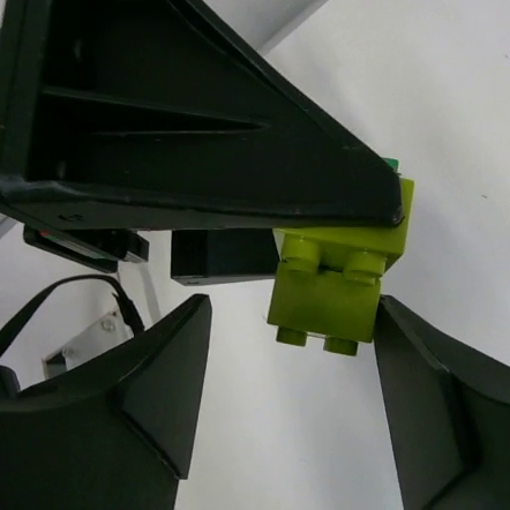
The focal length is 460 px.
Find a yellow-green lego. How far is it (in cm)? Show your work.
Position in the image: (332, 268)
Edges: (282, 251), (388, 268)
Size in pixels = sqrt((388 - 282)^2 + (268 - 251)^2) = 107 px
True size: about 2.7 cm
Depth = focal length * true size / size in pixels = 460 * 2.7 / 107 = 11.6 cm
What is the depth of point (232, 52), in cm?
10.7
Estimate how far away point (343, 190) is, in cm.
10.1
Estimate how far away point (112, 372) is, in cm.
8.4
